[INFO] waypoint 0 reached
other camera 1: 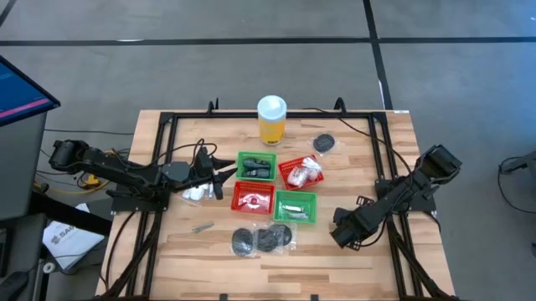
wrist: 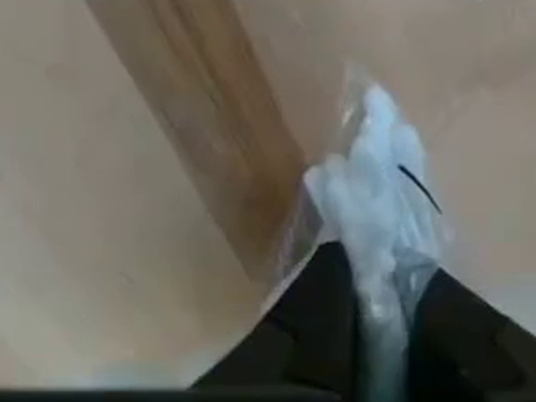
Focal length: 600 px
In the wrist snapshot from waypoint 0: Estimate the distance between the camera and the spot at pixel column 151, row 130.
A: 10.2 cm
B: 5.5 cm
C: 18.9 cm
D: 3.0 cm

A

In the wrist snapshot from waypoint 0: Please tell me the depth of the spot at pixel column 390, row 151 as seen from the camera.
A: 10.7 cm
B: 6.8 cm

A

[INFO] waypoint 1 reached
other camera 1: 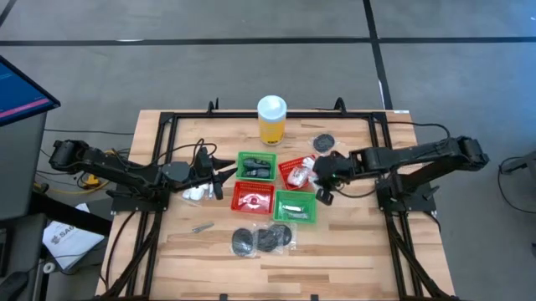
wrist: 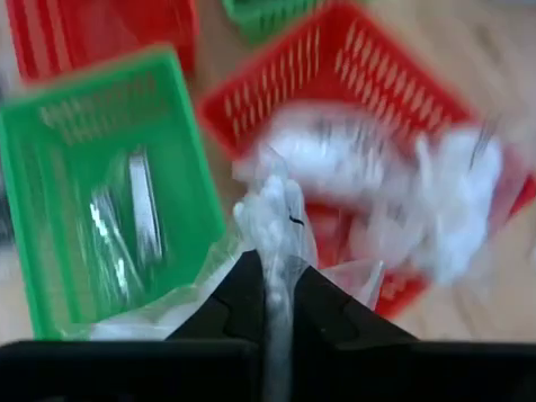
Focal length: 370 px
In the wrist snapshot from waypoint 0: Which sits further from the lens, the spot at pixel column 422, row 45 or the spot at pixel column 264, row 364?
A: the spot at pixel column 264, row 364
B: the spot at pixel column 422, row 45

B

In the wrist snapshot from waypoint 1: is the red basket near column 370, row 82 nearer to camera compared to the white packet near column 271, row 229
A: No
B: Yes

A

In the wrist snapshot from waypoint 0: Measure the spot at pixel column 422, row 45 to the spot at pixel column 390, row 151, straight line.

2.0 cm

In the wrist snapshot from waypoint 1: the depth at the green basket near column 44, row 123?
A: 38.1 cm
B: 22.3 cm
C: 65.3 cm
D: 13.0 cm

B

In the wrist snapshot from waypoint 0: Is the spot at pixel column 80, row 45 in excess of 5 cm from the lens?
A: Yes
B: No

A

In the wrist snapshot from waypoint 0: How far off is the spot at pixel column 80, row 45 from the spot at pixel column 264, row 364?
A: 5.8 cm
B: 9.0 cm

A

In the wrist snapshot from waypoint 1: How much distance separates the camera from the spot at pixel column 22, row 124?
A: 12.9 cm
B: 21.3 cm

B

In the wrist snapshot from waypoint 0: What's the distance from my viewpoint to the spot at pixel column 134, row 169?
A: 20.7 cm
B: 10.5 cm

B

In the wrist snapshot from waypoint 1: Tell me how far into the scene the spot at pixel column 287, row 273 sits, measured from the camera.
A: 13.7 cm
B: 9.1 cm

B

